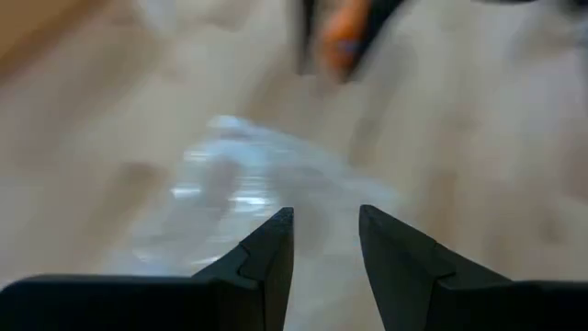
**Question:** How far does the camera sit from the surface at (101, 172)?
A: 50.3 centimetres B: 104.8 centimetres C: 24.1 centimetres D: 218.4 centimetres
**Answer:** C

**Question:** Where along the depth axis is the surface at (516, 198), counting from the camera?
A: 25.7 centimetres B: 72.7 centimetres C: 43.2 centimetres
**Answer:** A

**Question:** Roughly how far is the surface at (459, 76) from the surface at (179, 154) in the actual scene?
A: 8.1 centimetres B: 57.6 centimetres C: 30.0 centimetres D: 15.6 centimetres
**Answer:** C

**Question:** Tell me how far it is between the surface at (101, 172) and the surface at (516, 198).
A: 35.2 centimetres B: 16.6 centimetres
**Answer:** A

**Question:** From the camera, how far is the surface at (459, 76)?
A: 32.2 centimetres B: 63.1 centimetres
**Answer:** A

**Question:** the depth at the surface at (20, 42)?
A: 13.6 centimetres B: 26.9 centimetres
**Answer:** B

